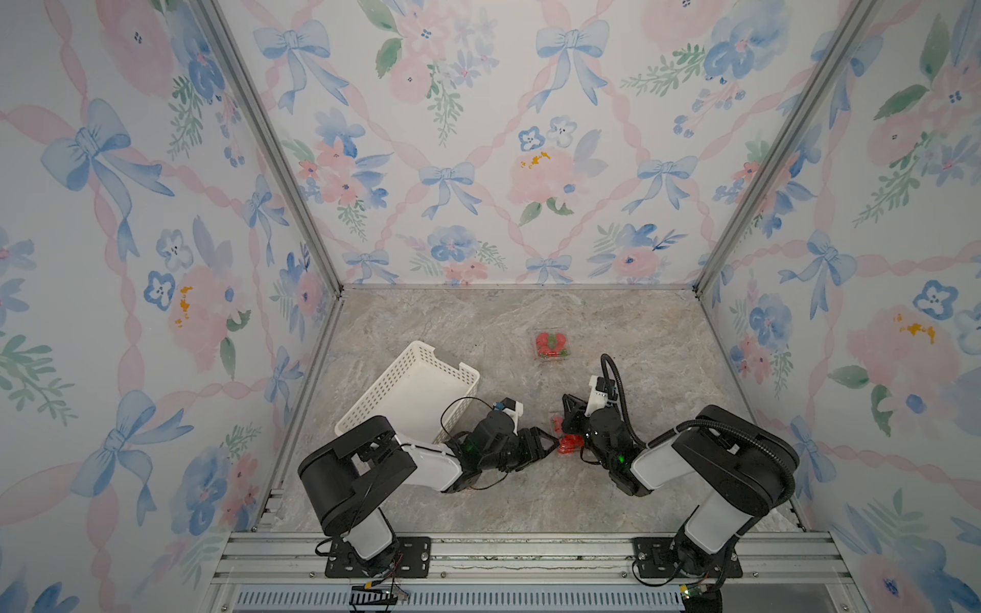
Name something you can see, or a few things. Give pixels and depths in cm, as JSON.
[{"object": "aluminium mounting rail", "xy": [480, 574], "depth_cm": 74.8}]
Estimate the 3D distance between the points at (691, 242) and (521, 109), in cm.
64.0
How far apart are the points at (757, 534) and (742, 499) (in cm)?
45.0
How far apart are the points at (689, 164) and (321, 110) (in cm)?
88.6
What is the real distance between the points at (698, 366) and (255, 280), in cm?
113.6
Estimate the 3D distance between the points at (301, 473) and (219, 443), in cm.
40.5
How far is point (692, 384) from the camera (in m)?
1.02
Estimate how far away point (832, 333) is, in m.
0.78
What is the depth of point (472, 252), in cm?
116.6
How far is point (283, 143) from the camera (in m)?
0.91
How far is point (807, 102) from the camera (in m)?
0.81
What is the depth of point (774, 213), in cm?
95.0
